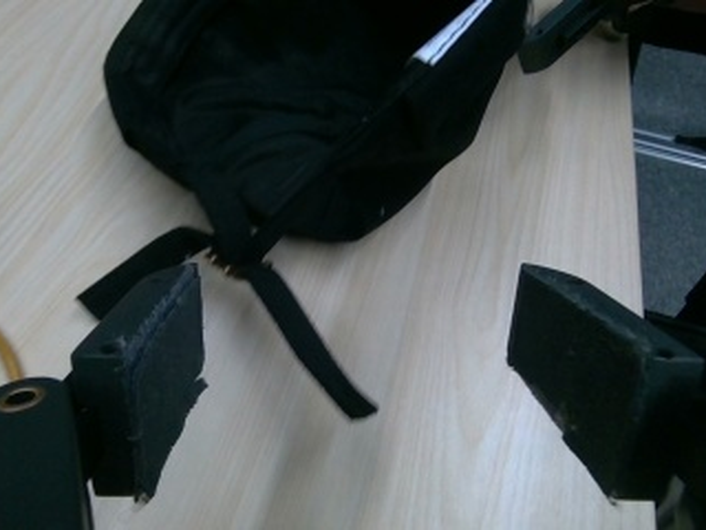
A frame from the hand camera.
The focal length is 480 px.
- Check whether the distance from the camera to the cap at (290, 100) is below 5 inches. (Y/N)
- N
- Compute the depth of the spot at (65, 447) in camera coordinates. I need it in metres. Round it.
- 0.05 metres
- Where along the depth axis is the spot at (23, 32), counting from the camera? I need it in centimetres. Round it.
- 31 centimetres
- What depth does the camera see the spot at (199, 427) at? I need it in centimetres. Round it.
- 18 centimetres
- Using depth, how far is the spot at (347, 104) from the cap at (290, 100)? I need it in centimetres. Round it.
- 3 centimetres
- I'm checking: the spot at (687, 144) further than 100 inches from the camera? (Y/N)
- N
